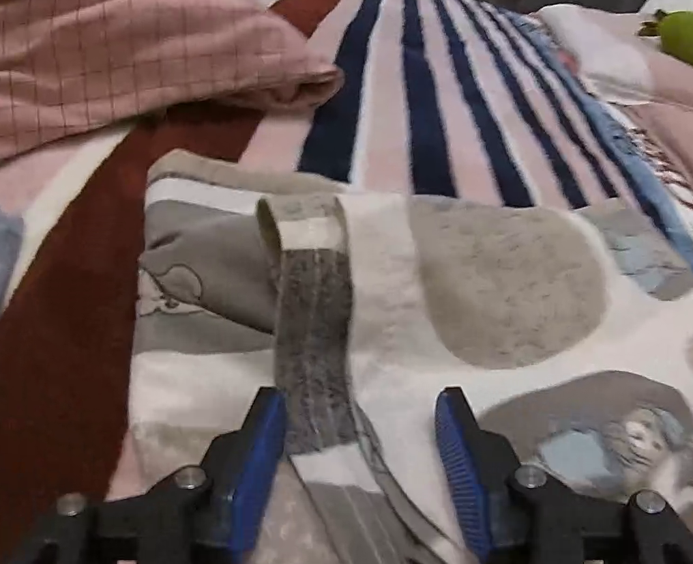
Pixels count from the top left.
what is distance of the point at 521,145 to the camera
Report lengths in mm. 350 mm
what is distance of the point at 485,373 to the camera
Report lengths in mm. 142 mm
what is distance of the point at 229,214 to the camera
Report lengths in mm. 147 mm
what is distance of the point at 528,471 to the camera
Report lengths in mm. 75 mm
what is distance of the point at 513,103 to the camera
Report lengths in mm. 431 mm
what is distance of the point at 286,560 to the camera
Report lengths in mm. 86 mm
